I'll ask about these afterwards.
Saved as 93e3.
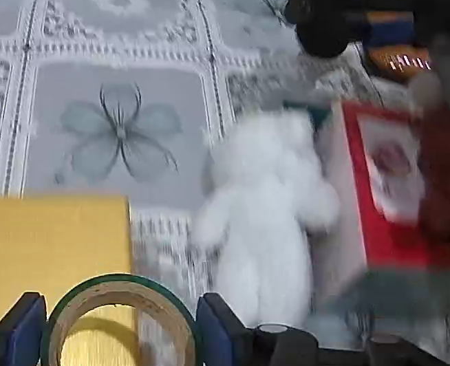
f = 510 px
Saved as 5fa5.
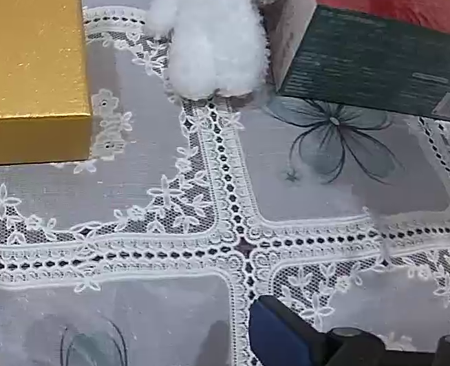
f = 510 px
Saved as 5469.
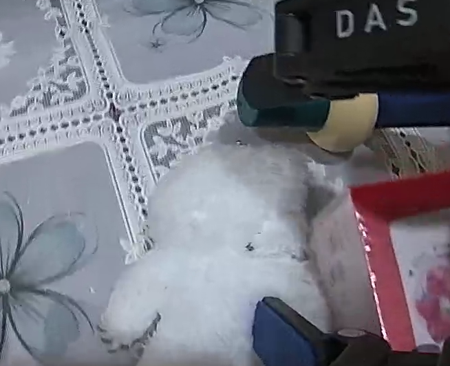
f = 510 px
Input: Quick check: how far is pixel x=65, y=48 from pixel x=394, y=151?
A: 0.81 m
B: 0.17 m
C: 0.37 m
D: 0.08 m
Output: B: 0.17 m
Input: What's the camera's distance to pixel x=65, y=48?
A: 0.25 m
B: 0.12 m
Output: A: 0.25 m
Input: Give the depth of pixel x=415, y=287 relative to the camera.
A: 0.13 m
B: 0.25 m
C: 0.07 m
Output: A: 0.13 m
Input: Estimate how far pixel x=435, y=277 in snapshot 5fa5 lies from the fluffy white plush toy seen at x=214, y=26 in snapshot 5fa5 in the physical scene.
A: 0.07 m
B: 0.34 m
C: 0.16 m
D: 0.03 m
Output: C: 0.16 m
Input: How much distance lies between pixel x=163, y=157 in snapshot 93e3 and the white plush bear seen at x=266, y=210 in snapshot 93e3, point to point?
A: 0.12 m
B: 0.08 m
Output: B: 0.08 m
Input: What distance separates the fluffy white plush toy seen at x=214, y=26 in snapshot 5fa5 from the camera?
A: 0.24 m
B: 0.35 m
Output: A: 0.24 m
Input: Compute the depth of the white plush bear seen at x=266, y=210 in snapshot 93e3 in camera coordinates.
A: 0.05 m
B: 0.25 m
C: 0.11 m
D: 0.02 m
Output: B: 0.25 m
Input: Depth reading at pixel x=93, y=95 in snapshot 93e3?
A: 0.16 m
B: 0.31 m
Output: B: 0.31 m
